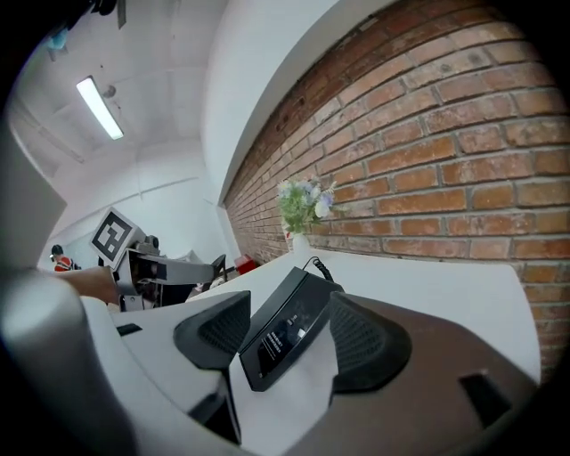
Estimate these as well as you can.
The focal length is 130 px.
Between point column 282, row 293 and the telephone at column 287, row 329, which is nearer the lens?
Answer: The telephone at column 287, row 329 is closer to the camera.
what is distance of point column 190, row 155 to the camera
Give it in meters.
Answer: Roughly 2.347 meters from the viewpoint.
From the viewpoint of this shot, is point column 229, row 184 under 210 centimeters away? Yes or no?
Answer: Yes
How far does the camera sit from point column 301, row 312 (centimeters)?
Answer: The depth is 17.9 centimeters.
